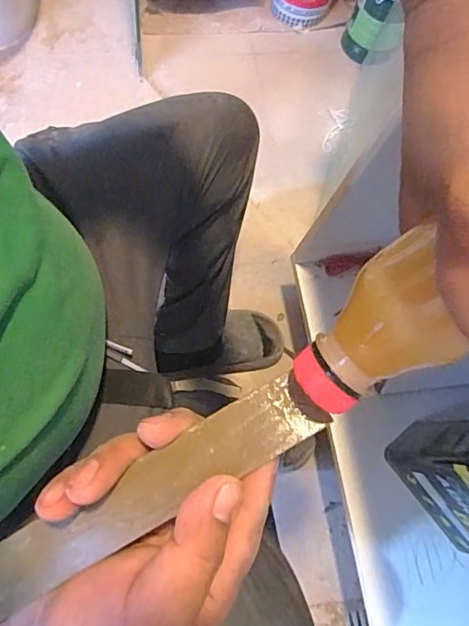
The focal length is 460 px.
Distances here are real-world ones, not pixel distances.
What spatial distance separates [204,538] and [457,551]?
0.707m

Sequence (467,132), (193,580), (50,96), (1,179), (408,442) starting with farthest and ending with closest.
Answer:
(50,96)
(408,442)
(1,179)
(193,580)
(467,132)

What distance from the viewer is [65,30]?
43.92 inches

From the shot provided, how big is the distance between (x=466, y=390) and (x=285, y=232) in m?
0.466

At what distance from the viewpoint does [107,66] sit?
1.099 meters

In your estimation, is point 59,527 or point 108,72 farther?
point 108,72

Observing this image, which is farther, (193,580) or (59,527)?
(59,527)

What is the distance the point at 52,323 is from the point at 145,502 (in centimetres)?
14.5

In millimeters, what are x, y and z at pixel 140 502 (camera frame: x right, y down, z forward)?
(-45, 85, 226)

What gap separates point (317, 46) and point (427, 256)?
1.330 m

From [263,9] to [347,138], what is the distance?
1.588 feet

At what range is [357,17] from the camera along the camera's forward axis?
1.141 meters

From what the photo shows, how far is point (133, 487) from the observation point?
229mm

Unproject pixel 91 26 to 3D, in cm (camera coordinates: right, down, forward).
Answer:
(-38.4, -77.2, 111.9)

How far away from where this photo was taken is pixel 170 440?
0.229 m

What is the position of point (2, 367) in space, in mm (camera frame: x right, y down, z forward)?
(-144, 33, 281)

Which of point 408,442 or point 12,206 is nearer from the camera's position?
point 12,206

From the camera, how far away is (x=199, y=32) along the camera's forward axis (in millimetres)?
1219

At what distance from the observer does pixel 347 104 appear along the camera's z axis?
1.191 metres

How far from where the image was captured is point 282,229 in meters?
1.075

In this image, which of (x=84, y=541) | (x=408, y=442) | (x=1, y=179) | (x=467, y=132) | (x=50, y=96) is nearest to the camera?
(x=467, y=132)

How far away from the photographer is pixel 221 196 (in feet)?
1.963

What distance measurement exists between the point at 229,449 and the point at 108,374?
260 millimetres
